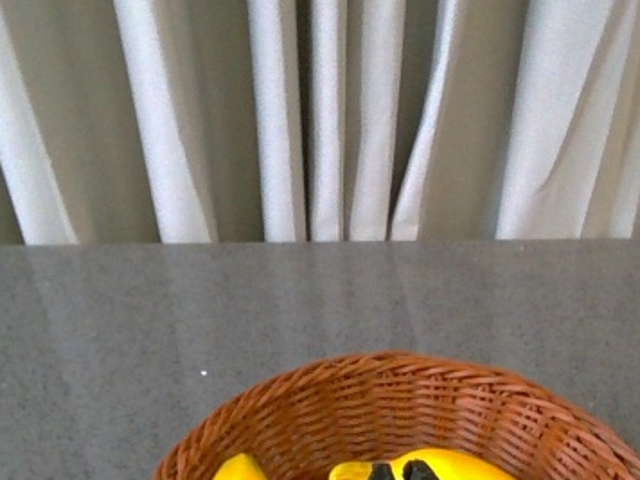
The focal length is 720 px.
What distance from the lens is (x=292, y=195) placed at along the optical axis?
66.4cm

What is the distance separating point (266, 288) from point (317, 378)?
0.228 meters

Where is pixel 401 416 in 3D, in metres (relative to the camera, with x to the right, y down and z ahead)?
(0.046, 0.098, 0.391)

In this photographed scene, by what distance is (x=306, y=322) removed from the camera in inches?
22.00

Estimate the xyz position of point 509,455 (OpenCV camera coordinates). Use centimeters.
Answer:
(10.1, 11.5, 36.8)

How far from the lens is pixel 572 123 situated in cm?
58.4

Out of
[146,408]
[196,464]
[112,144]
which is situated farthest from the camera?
[112,144]

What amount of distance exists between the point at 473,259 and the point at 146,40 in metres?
0.330

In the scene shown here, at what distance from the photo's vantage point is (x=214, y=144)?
67.1 centimetres

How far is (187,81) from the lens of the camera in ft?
2.050

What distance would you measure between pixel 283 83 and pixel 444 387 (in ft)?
1.048

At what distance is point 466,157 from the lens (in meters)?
0.642

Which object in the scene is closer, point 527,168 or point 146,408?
point 146,408

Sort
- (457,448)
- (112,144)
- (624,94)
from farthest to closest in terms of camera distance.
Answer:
(112,144)
(624,94)
(457,448)

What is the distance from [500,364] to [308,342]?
142 mm

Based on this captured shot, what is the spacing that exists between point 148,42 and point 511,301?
0.358m

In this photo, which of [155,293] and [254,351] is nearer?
[254,351]

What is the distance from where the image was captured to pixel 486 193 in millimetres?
664

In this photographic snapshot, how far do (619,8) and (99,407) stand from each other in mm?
462

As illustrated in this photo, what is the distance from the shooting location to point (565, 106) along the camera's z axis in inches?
22.55

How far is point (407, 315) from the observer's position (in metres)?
0.562

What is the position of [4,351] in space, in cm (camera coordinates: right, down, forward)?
(-23.8, 8.4, 53.9)

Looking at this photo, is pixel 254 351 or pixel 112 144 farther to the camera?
pixel 112 144
